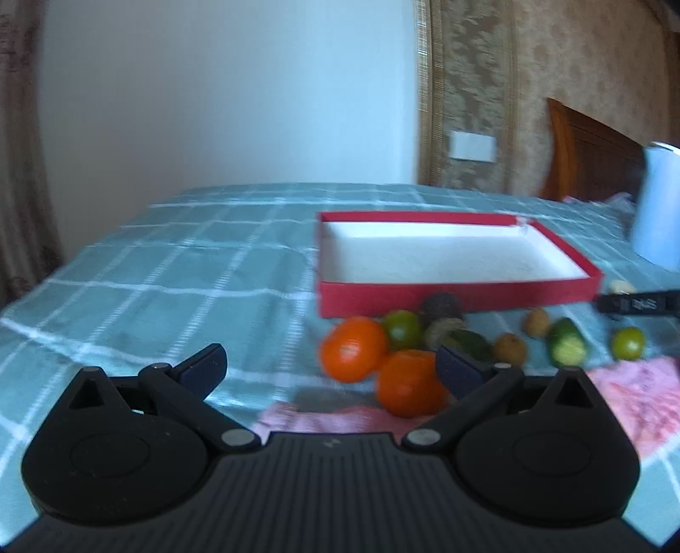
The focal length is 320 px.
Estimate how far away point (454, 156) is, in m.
0.897
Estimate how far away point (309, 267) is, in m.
0.339
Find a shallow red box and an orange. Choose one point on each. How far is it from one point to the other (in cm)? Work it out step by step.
Shallow red box: pixel (381, 262), depth ≈ 34.6 cm
Orange: pixel (357, 344), depth ≈ 17.5 cm
Offset in the image plane ≈ 6.4 cm
Depth offset = 34.6 − 17.5 = 17.1 cm
Distance = √(offset in the image plane² + depth offset²) = √(6.4² + 17.1²) = 18.3 cm
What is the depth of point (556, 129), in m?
0.915
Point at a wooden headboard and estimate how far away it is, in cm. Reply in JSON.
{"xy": [584, 163], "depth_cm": 95.4}
